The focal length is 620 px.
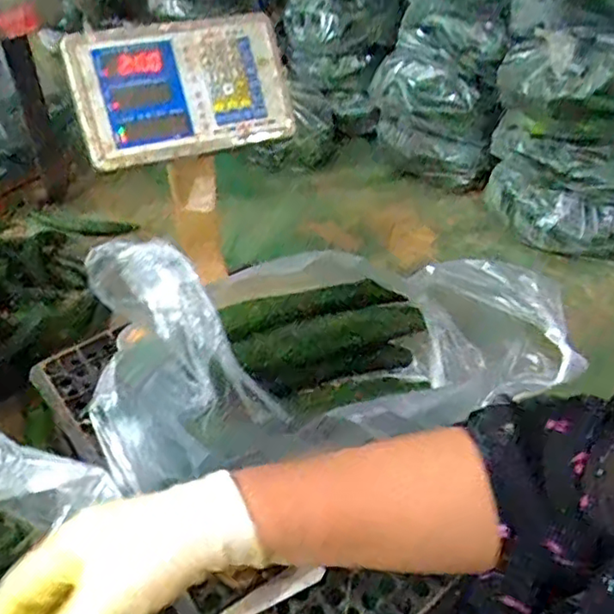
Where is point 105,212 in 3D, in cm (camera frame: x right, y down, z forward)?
(-53.6, -25.0, 163.8)

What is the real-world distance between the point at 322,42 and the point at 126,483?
4.438 feet

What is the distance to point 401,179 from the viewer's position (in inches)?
68.04

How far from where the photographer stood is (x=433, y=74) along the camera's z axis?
1489 millimetres

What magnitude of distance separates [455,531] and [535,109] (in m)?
1.131

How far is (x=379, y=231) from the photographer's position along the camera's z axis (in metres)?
1.519

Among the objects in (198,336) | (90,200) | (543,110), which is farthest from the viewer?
(90,200)

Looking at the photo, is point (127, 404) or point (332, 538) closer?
point (332, 538)

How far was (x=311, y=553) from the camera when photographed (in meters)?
0.358

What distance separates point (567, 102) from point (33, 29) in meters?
1.096

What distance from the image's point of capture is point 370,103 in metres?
1.629

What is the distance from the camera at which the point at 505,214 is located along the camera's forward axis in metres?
1.361

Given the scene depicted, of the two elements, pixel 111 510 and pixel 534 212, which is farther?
pixel 534 212

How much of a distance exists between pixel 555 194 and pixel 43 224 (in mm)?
1227

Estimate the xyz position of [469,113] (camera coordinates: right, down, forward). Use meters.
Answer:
(0.382, -0.454, 1.445)

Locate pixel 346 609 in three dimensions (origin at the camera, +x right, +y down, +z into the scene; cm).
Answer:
(4.0, 29.9, 61.0)

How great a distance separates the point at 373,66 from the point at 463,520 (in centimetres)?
142.6

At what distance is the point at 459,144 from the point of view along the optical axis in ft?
4.847

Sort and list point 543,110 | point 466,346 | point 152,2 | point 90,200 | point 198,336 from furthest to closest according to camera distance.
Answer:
point 152,2
point 90,200
point 543,110
point 466,346
point 198,336

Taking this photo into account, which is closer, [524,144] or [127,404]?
[127,404]

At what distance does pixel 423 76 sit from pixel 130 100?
995mm

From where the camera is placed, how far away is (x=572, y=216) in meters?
1.432

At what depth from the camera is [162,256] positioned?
1.193ft
